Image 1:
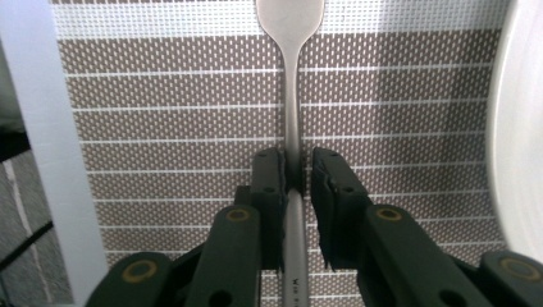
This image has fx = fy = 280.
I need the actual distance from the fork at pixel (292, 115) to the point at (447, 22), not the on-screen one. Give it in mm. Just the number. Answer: 64
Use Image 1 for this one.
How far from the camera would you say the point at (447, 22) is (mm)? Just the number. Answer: 99
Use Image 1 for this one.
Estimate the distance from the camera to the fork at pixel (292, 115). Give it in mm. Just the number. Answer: 106
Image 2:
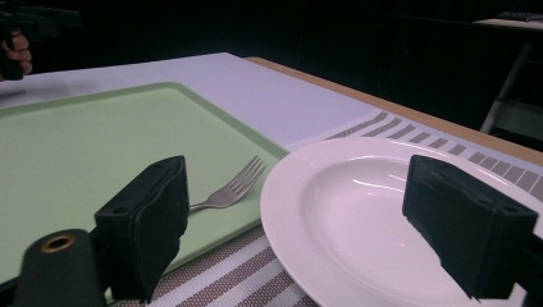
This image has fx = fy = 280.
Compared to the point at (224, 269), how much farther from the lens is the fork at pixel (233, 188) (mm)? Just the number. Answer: 68
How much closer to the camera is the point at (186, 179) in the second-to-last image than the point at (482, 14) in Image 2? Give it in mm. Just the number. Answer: 1230
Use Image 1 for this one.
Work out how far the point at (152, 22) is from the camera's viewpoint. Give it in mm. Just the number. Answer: 97
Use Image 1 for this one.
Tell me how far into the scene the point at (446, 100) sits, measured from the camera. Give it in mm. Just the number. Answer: 108
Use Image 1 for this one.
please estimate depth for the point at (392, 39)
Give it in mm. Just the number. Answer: 101
